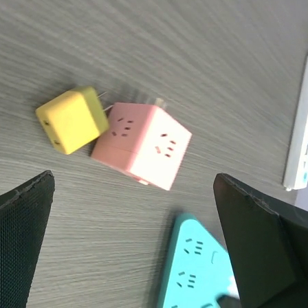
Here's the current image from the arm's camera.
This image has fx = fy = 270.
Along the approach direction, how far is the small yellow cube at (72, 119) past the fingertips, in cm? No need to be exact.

roughly 6cm

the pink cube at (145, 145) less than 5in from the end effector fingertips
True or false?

true

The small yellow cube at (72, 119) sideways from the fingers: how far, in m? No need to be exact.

left: 0.05m

